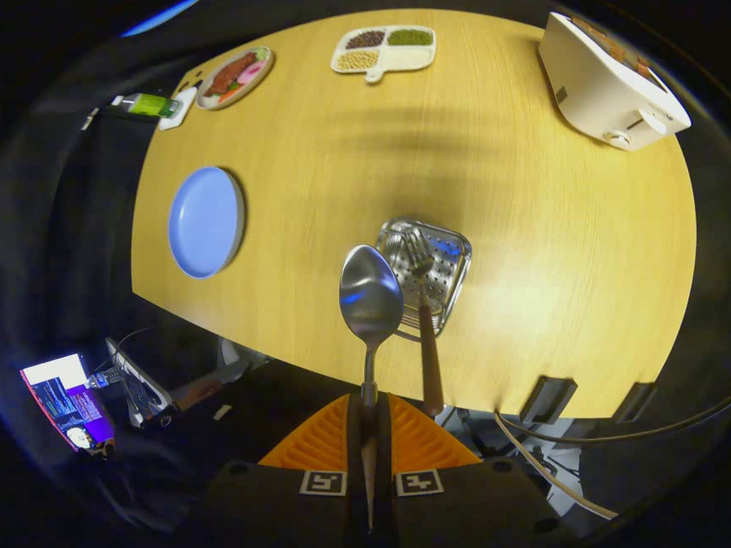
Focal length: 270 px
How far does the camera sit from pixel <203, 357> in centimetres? 137.2 centimetres
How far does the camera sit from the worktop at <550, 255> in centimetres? 23.3 centimetres
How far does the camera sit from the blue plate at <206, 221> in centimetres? 40.8 centimetres
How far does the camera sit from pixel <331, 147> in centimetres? 32.1 centimetres
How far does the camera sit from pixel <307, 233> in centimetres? 34.8 centimetres
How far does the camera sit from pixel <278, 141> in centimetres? 35.4 centimetres
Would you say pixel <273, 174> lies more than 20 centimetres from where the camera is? Yes
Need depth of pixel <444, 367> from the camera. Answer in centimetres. 29.6 centimetres
